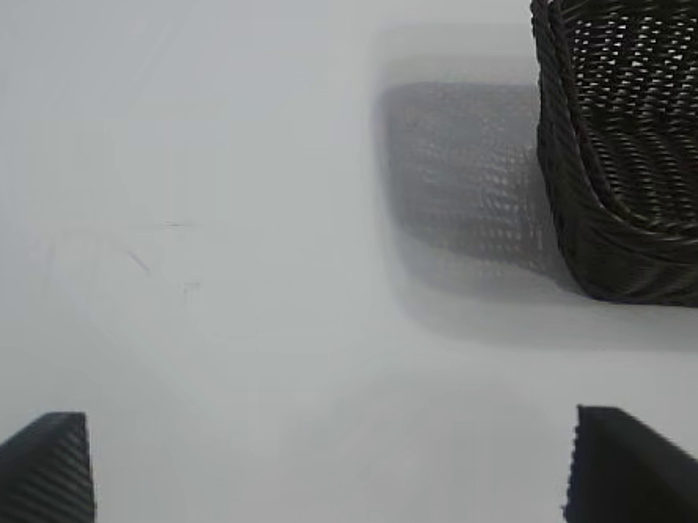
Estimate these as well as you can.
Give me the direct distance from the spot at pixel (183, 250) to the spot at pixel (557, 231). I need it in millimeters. 202 mm.
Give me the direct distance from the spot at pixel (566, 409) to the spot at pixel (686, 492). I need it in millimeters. 291 mm.
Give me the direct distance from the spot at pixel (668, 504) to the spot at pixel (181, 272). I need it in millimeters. 337 mm.
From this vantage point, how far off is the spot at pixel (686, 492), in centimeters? 9.4 cm.
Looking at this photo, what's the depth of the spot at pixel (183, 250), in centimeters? 41.8 cm.
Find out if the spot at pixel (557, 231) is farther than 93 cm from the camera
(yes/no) No.
